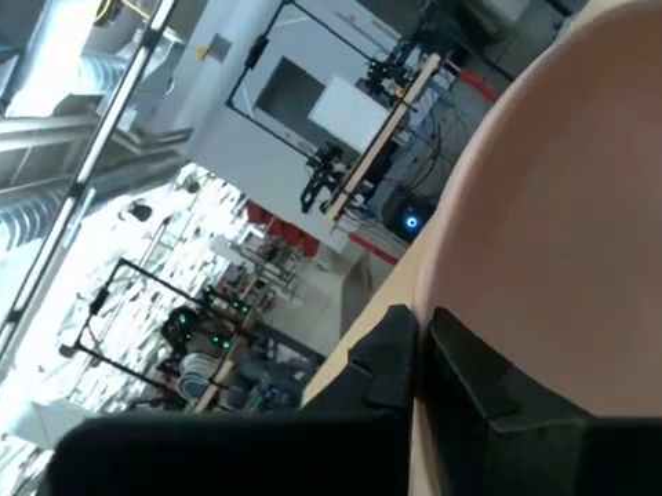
A string stretched from the spot at pixel (29, 98) to the spot at pixel (272, 343) would measure 2.36 m.
The picture puts the spot at pixel (21, 411) at a depth of 4.17 m.
Looking at the spot at pixel (414, 352) and the spot at pixel (224, 104), the camera sits closer to the spot at pixel (414, 352).
The depth at the spot at pixel (4, 444) is 4.15 m.
The estimated distance from the spot at pixel (414, 352) to the spot at pixel (4, 444) is 5.25 m.
The z-distance from the camera to the spot at pixel (29, 98) is 3.00 m.
